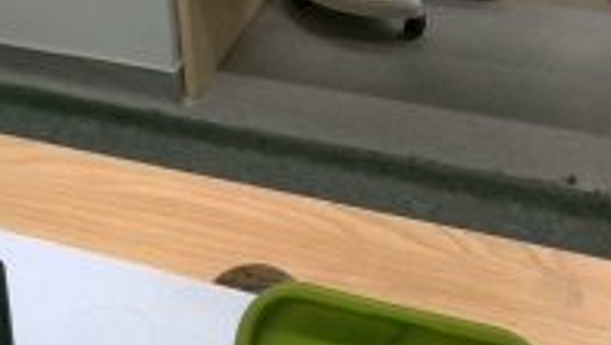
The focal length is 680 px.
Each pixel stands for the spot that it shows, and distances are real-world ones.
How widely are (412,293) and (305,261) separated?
0.058 meters

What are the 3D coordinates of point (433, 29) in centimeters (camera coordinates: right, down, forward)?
(34.1, -37.9, 191.9)

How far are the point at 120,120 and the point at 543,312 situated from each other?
4.405 feet

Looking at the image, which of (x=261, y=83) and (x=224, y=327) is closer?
(x=224, y=327)

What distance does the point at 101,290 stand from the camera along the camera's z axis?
31.1 cm

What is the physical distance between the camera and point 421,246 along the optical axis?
1.214 feet

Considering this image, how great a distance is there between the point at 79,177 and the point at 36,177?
0.089 ft

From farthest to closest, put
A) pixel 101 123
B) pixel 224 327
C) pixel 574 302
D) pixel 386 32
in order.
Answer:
pixel 386 32 > pixel 101 123 > pixel 574 302 > pixel 224 327

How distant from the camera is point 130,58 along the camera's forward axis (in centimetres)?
156.2

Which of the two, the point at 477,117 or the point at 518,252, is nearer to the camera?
the point at 518,252

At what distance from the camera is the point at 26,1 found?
153.5 centimetres

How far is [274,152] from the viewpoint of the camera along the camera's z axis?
147.7 centimetres

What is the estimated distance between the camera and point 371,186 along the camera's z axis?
1.401 m

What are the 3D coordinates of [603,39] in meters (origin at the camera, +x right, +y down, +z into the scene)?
(0.780, -0.345, 1.905)

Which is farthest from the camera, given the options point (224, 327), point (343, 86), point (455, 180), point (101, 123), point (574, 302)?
point (343, 86)

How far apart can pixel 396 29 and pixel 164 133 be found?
2.432 feet

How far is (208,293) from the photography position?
12.32 inches

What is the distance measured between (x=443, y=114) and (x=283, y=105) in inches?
14.40

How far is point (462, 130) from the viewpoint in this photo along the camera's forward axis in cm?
155.6

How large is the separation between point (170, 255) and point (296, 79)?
1363mm

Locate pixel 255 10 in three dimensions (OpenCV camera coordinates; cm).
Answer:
(-14.3, -44.2, 193.9)

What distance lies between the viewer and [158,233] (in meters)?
0.374

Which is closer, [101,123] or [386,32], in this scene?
[101,123]
